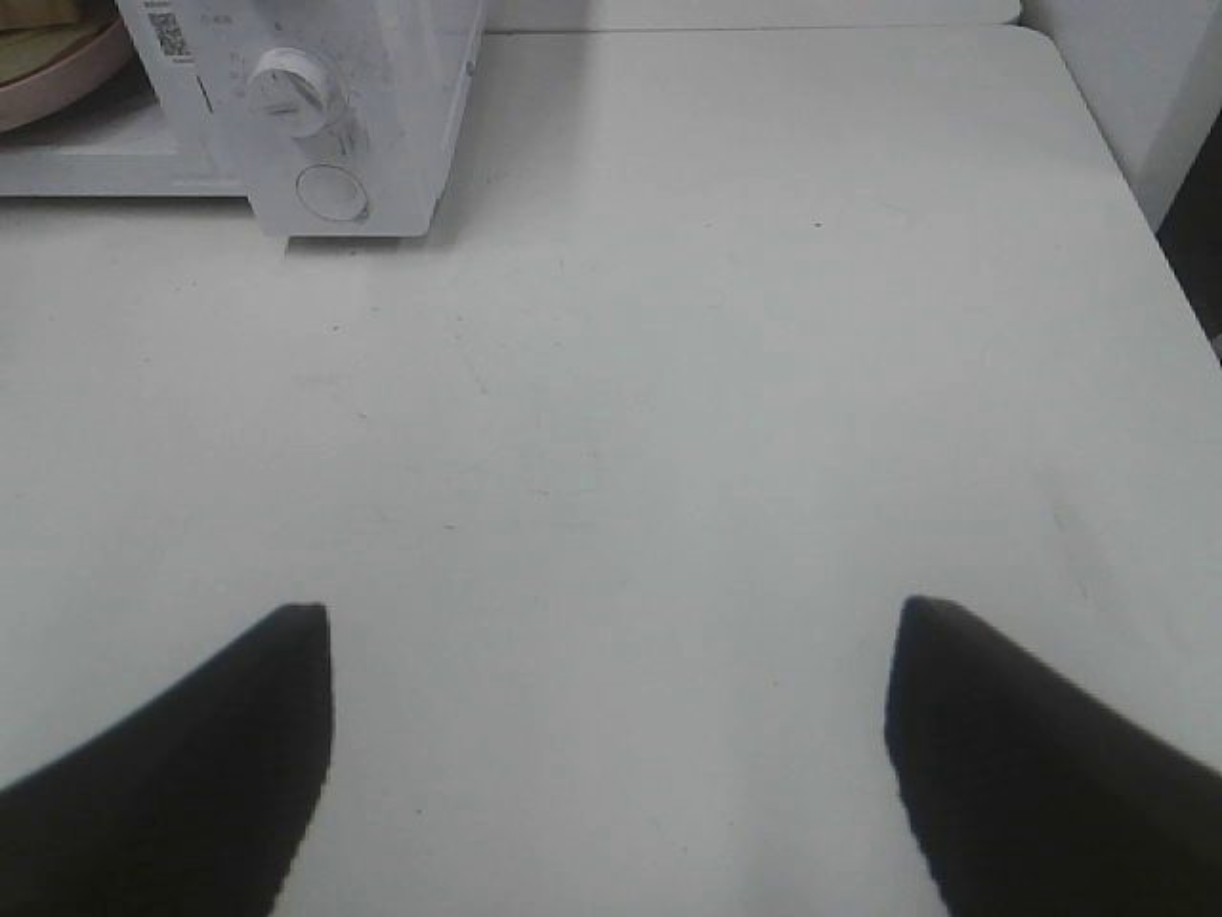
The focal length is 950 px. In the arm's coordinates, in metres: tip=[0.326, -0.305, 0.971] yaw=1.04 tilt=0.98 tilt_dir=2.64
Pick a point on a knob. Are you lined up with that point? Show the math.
Knob: at (291, 86)
Spot straight below the gripper: below the picture
Offset right in the picture ≈ -0.145 m
Offset up in the picture ≈ 0.334 m
Picture right, in the arm's axes = (cos(yaw), sin(yaw)) = (cos(1.04), sin(1.04)) = (0.506, 0.862)
Picture up, in the arm's axes = (-sin(yaw), cos(yaw)) = (-0.862, 0.506)
Move = offset right × picture right + offset up × picture up = -0.145 × (0.506, 0.862) + 0.334 × (-0.862, 0.506) = (-0.361, 0.044) m
Target = tip + move = (0.326, -0.305) + (-0.361, 0.044) = (-0.035, -0.261) m
Length of the move = √((-0.361)² + 0.044²) = 0.364 m
Lined up (within 0.02 m)? 0.364 ≥ 0.02, so no
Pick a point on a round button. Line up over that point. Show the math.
Round button: at (329, 191)
Spot straight below the gripper: below the picture
Offset right in the picture ≈ -0.148 m
Offset up in the picture ≈ 0.347 m
Picture right, in the arm's axes = (cos(yaw), sin(yaw)) = (cos(1.04), sin(1.04)) = (0.506, 0.862)
Picture up, in the arm's axes = (-sin(yaw), cos(yaw)) = (-0.862, 0.506)
Move = offset right × picture right + offset up × picture up = -0.148 × (0.506, 0.862) + 0.347 × (-0.862, 0.506) = (-0.374, 0.048) m
Target = tip + move = (0.326, -0.305) + (-0.374, 0.048) = (-0.048, -0.257) m
Length of the move = √((-0.374)² + 0.048²) = 0.377 m
Lined up to begin with (within 0.02 m)? 0.377 ≥ 0.02, so no
